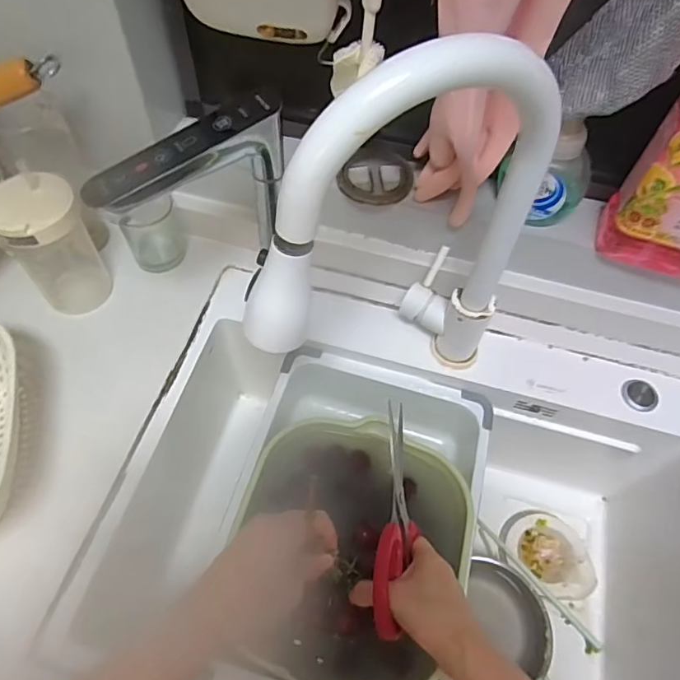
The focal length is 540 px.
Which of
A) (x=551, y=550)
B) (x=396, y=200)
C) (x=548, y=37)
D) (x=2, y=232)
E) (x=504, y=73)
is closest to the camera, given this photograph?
(x=504, y=73)

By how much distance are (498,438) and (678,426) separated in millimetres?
254

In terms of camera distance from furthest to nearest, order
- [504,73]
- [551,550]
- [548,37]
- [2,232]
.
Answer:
[551,550], [2,232], [548,37], [504,73]

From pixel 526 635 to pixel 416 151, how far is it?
1.732ft

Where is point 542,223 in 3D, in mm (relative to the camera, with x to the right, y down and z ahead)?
(219, -126, 585)

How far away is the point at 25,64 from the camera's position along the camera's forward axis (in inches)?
19.02

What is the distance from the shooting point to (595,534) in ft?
2.376

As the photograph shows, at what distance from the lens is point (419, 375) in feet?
2.075

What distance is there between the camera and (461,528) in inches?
21.54

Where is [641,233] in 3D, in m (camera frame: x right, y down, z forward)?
(0.287, -0.101, 0.514)

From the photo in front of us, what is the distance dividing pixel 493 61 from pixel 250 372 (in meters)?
0.584

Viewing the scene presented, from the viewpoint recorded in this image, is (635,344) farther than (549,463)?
No

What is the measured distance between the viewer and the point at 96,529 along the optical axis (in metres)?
0.501

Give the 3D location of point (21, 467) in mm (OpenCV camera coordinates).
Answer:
(-313, 125, 524)

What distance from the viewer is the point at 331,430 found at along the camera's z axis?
0.590m

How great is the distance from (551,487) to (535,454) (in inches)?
2.01

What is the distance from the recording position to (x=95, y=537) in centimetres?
49.8

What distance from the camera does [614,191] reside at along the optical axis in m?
0.556

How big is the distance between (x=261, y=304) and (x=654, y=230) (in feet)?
1.232

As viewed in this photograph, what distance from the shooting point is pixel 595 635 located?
652 mm

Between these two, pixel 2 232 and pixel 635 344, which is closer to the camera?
pixel 2 232

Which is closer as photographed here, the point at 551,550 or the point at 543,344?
the point at 543,344

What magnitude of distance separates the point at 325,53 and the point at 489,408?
1.335 feet
